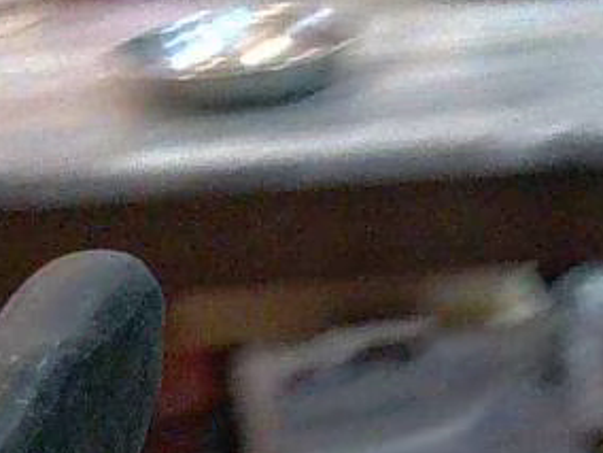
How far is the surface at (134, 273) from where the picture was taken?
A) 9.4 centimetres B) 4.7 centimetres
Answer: A)
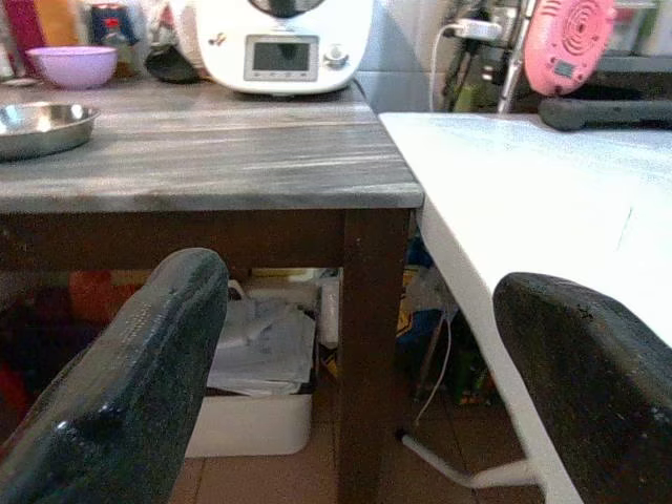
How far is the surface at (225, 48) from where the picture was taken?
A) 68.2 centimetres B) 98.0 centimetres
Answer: A)
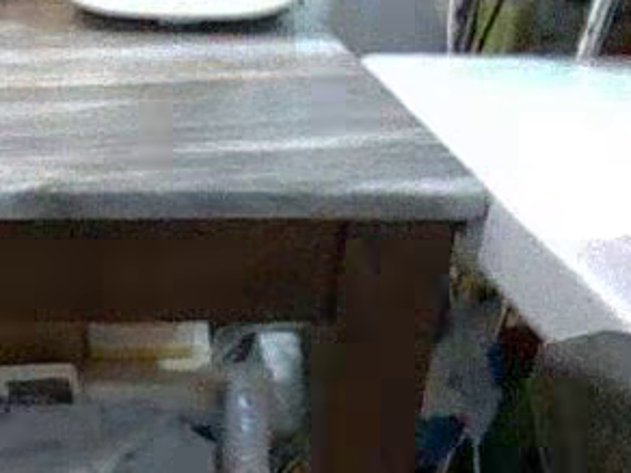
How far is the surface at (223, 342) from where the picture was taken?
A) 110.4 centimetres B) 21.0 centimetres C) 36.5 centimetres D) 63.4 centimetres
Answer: A)
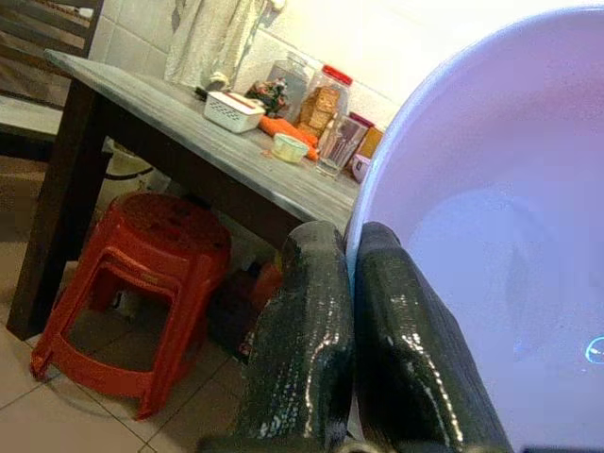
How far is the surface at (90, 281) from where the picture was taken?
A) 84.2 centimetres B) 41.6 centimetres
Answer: A)
